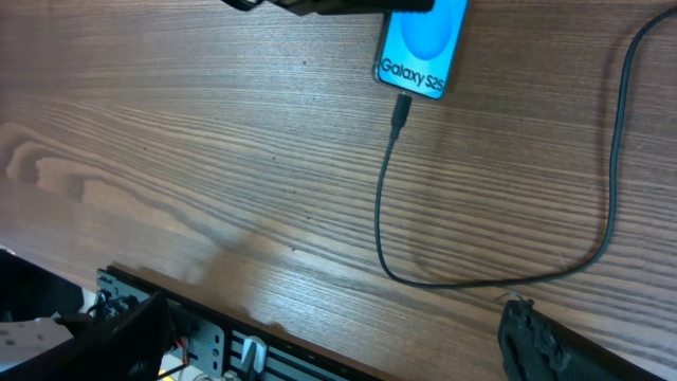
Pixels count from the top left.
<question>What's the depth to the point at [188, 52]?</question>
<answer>around 40.0 centimetres</answer>
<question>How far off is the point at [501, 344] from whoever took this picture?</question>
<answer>around 9.5 centimetres</answer>
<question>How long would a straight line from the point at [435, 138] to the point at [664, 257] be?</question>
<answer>around 18.2 centimetres</answer>
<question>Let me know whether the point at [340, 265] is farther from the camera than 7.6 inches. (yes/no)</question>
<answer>yes</answer>
